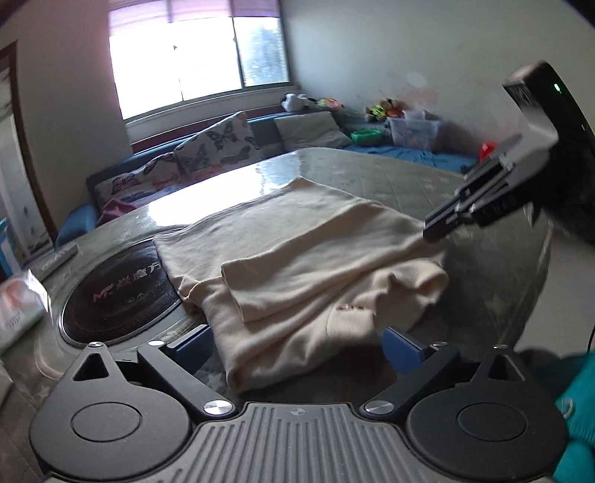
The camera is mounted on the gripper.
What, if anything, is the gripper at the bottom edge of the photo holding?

It is holding nothing; its jaws are open.

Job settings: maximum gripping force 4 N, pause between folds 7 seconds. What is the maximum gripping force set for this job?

4 N

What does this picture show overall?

A robot gripper's view of a partly folded cream cloth on a table in a living room, with another gripper reaching in from the right and a sofa under a window behind.

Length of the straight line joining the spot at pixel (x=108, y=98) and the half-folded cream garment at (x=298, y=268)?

About 206.1 cm.

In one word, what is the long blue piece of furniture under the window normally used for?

Sitting

